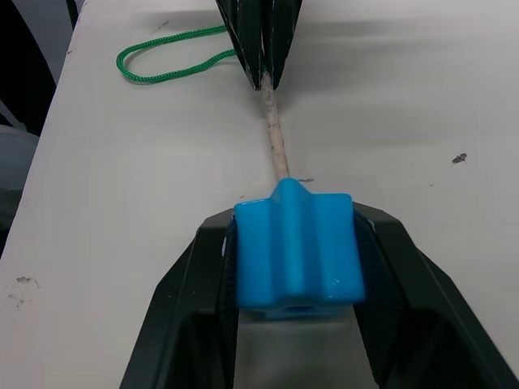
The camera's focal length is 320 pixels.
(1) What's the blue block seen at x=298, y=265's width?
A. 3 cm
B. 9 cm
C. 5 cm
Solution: A. 3 cm
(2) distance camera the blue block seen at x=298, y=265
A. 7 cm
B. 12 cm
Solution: A. 7 cm
